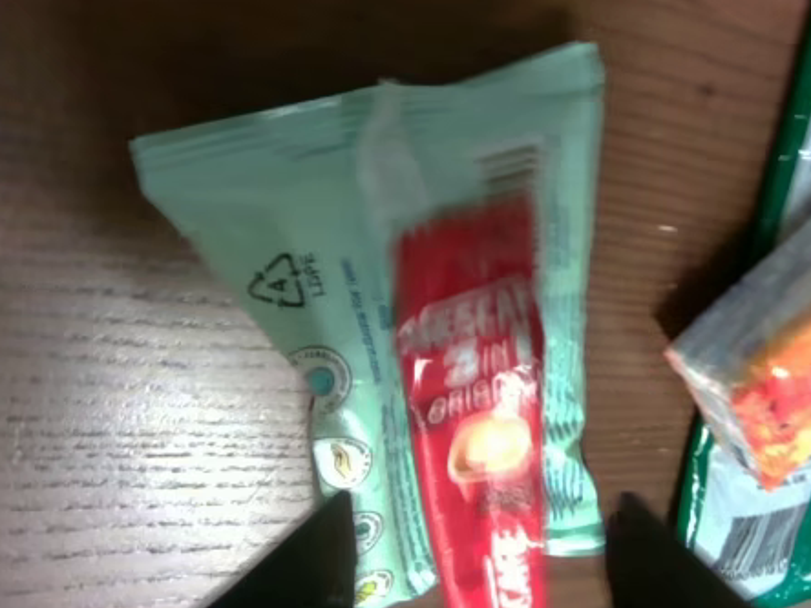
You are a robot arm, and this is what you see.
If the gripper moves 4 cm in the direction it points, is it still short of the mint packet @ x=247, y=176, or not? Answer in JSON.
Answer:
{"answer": false}
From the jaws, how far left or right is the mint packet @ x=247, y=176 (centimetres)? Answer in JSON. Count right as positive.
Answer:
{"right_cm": -3.6}
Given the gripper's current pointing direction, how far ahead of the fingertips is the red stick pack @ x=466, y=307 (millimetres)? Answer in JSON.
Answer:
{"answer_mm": 29}
